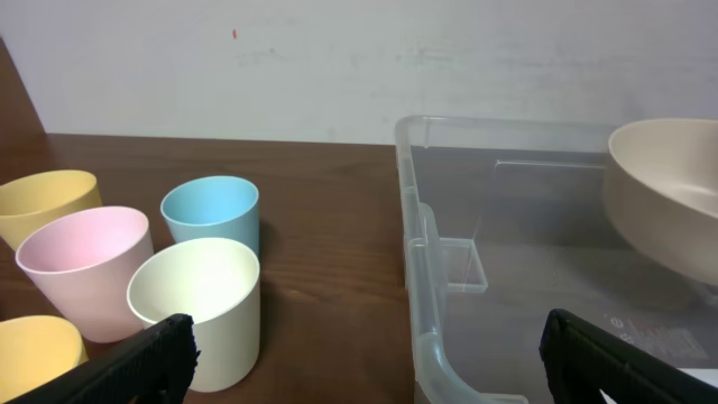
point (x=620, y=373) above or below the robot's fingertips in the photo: below
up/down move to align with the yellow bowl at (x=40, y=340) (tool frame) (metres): down: 0.084
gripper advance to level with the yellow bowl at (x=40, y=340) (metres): 0.075
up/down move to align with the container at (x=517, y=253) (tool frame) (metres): down: 0.142
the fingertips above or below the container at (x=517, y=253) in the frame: below
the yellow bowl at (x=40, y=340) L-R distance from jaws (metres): left: 0.177
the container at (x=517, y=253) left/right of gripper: right
